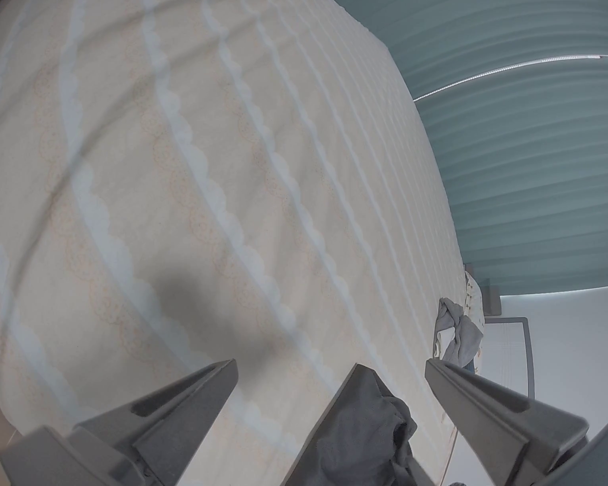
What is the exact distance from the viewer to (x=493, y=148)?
0.939 meters

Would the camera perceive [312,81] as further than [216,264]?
Yes

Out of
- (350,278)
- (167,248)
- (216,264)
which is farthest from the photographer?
(350,278)

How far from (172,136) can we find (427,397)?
682 millimetres

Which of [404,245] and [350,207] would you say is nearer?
[350,207]

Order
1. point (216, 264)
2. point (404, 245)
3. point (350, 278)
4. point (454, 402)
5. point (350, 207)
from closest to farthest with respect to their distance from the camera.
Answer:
point (454, 402) → point (216, 264) → point (350, 278) → point (350, 207) → point (404, 245)

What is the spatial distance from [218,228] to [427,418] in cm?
68.3

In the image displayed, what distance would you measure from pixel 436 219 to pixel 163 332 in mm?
828

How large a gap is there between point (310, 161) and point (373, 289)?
18.7 cm

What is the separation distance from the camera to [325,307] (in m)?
0.206

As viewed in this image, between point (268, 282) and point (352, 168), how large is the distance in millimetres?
212

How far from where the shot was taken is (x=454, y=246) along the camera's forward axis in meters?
0.938

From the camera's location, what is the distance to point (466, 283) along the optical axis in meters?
1.128

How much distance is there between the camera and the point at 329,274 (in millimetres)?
219

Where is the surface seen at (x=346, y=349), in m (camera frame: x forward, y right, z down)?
(0.216, 0.048, 0.123)

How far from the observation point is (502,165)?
37.25 inches

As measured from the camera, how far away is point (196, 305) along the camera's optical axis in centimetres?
12.4

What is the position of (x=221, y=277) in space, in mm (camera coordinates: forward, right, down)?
(141, -59, 24)

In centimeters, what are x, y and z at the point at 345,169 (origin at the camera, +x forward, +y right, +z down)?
(27.7, 5.6, -10.3)

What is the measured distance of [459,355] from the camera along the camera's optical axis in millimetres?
423

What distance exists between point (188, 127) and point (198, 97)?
3.4 cm

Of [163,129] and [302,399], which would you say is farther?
[302,399]

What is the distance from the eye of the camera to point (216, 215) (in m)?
0.148
